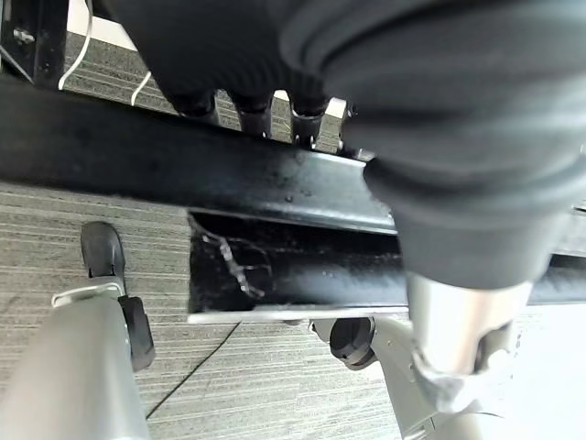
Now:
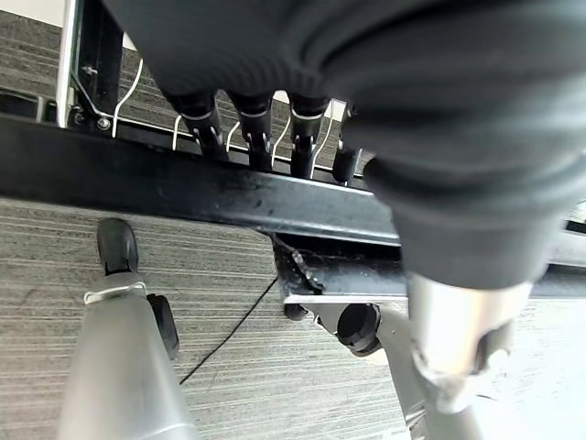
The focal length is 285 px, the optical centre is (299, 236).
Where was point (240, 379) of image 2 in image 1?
[235, 387]
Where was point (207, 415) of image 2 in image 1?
[201, 424]
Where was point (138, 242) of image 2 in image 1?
[125, 246]
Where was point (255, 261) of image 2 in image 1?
hidden
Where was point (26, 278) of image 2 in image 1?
[8, 285]
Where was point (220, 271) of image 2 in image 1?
hidden
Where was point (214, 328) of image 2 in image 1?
[207, 334]
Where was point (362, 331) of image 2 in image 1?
[355, 342]
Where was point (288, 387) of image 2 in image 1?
[286, 393]
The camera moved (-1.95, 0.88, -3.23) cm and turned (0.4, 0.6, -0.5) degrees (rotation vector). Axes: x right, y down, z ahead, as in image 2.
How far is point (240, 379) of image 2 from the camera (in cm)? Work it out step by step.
In image 1: (235, 387)
Lens distortion: small
With the camera's turn undone = (235, 387) rotated by (-0.4, -0.6, 0.5) degrees = (230, 389)
Parallax in x = 230 - 240 = -10 px
Pixels from centre = 230 - 299 = -69 px
Depth = (focal length × move right - pixels from centre × move ahead) / parallax = (285 × (-1.95) - (-69) × (-3.23)) / (-10) = (-555.75 - 222.87) / (-10) = -778.62 / (-10) = 77.9 cm
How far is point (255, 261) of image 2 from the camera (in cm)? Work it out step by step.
In image 1: hidden, so can't triangulate
Estimated depth ≈ 74.4 cm
